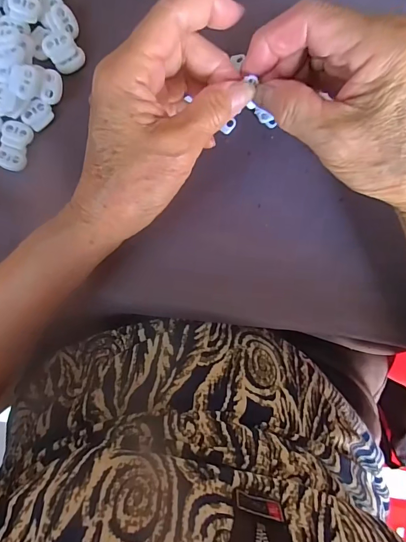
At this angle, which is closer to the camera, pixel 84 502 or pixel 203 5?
pixel 84 502

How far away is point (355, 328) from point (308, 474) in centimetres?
11.3

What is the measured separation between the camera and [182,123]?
201 mm

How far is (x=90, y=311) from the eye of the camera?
27.7 centimetres

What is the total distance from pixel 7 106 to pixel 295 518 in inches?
12.37

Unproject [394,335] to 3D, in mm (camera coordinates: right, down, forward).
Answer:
(139, 47, 280)

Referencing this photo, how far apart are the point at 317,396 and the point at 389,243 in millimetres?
127

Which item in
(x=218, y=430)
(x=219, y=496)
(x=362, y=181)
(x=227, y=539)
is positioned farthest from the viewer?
(x=218, y=430)

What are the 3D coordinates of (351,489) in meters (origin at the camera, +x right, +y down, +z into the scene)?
(0.107, 0.158, 0.271)

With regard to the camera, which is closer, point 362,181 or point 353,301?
point 362,181

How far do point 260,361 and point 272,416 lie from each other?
4.2 cm

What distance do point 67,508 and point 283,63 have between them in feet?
0.831

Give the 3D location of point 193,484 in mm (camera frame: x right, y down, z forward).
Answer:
(-5, 109, 188)

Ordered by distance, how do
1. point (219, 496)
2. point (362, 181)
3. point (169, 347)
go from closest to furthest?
1. point (219, 496)
2. point (362, 181)
3. point (169, 347)

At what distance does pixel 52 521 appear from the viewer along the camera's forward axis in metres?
0.164

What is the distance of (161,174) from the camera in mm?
202

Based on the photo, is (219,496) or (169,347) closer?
(219,496)

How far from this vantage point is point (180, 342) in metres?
0.291

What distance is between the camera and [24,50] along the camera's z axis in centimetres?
26.8

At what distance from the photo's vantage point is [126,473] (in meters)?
0.187

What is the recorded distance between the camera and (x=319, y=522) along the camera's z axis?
0.197 meters

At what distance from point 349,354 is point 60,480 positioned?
0.939 feet

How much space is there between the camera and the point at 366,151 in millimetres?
200
